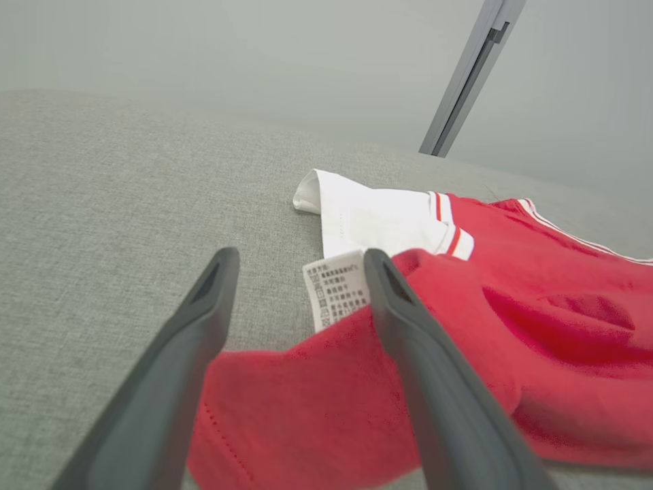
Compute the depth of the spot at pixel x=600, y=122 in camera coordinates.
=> about 64.4 cm
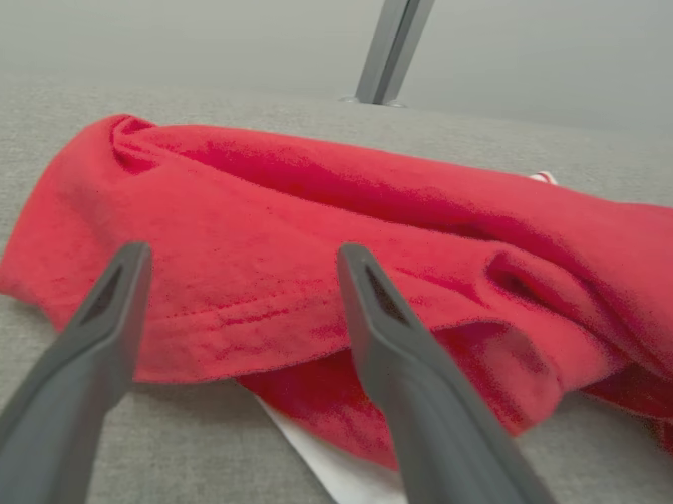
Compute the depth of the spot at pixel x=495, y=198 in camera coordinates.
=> about 14.8 cm
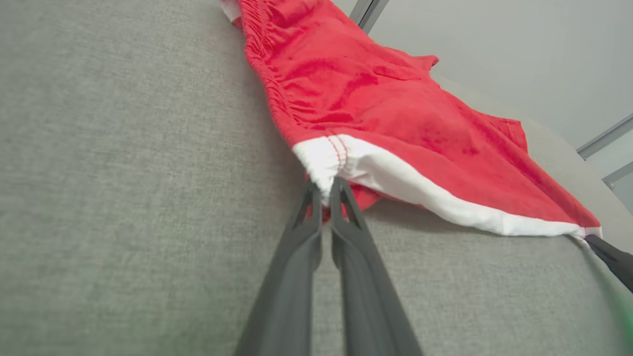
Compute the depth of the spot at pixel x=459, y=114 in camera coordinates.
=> about 24.0 cm
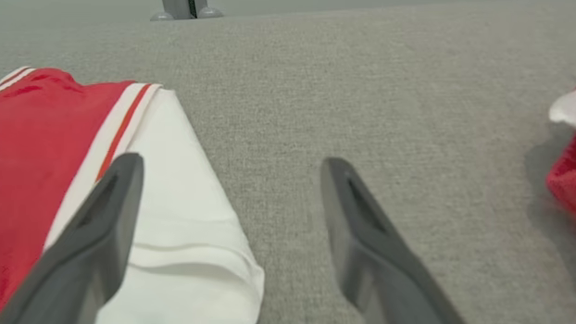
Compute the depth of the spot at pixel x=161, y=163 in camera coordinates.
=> about 19.3 cm
